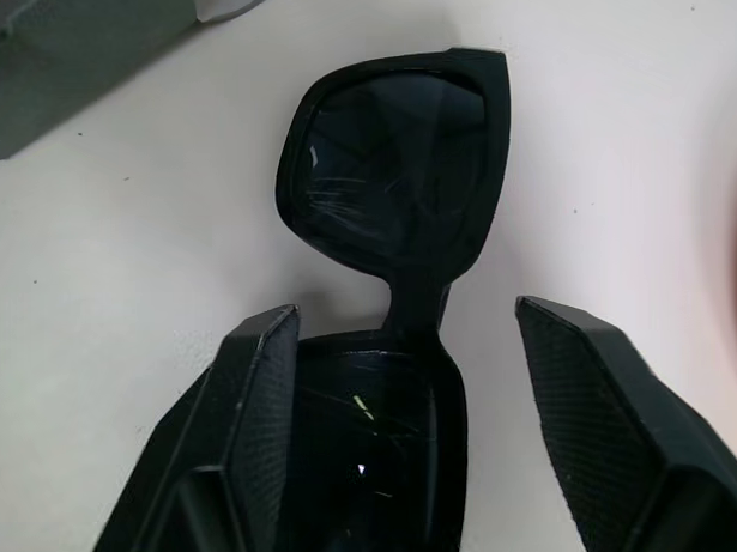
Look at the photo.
Tell me the distance from the viewpoint to pixel (159,438). (Unit: centimetres) A rough figure will do. 6
Tell me the distance from the viewpoint to pixel (206,201). (Unit: centimetres) A rough figure will do. 12
In this picture, how far from the camera is pixel (481,210), in centimetres? A rough figure will do. 11
Is the gap between the camera and pixel (102,152) smaller than 5 cm? no
Report the point-to-point distance between pixel (102,152) and pixel (481,210). (Unit: centimetres) A rough figure will do. 9
Camera distance of pixel (91,314), in centimetres? A rough figure will do. 11
How far does pixel (391,254) lie from the point of view of this shot, in centimetres? A rough figure will do. 11
What's the camera's distance to pixel (85,419), in centimetres? A rough figure will do. 10
